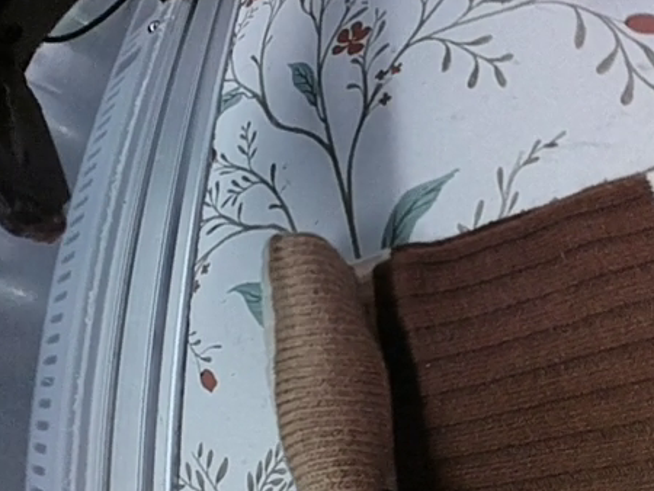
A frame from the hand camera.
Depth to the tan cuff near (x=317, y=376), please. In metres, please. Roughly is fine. 0.09 m
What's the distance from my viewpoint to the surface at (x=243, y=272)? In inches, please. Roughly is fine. 6 in
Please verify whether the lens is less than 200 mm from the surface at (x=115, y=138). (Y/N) N
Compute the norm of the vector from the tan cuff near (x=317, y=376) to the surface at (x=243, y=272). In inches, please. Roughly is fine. 3 in
